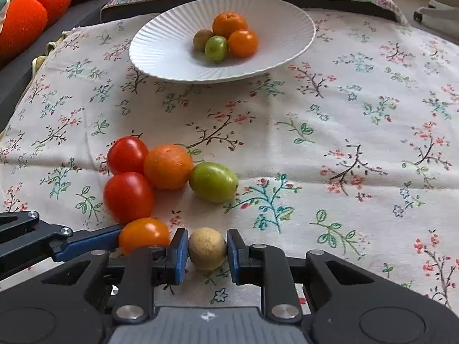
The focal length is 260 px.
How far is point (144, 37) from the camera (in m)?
0.29
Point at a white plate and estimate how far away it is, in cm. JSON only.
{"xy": [160, 51], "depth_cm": 28.4}
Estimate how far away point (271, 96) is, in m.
0.24
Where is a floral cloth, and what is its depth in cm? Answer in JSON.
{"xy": [359, 150], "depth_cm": 19.1}
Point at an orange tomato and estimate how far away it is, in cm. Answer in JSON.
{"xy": [145, 231], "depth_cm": 16.2}
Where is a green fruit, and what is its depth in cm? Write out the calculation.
Location: (212, 180)
Edges: (190, 174), (236, 189)
Size in pixels = sqrt((236 - 190)**2 + (189 - 174)**2) = 48 px
Physical size ~ 3.4 cm
Depth = focal length * physical size / size in pixels = 260 * 3.4 / 48 = 18.4 cm
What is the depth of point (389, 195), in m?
0.16
